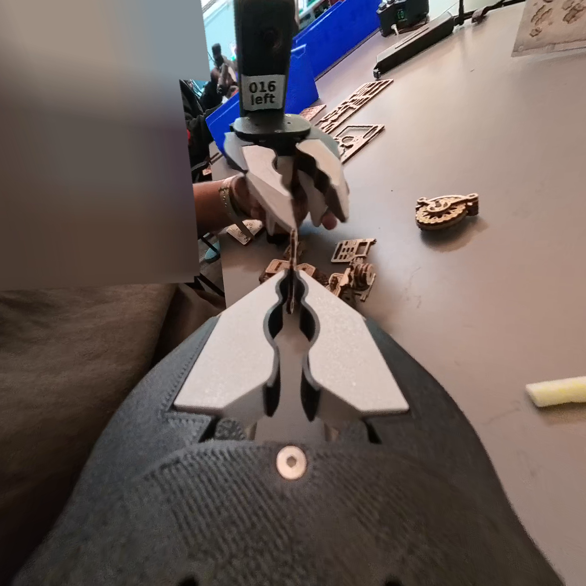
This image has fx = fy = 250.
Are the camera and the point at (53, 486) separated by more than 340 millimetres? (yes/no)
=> No.
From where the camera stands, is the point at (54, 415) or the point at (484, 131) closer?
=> The point at (54, 415).
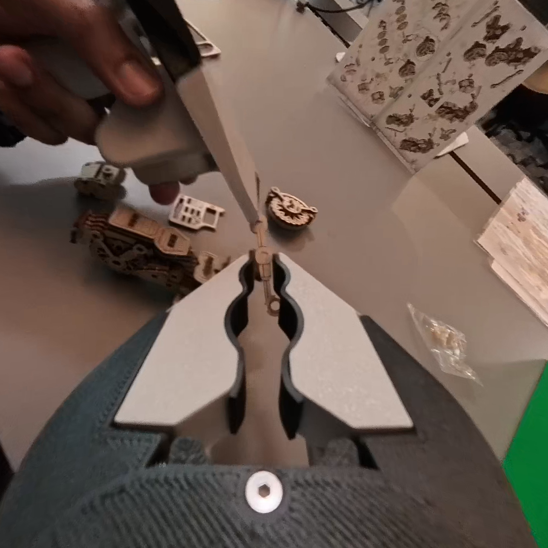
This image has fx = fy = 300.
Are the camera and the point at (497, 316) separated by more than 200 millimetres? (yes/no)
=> Yes.
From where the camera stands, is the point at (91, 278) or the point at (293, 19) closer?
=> The point at (91, 278).
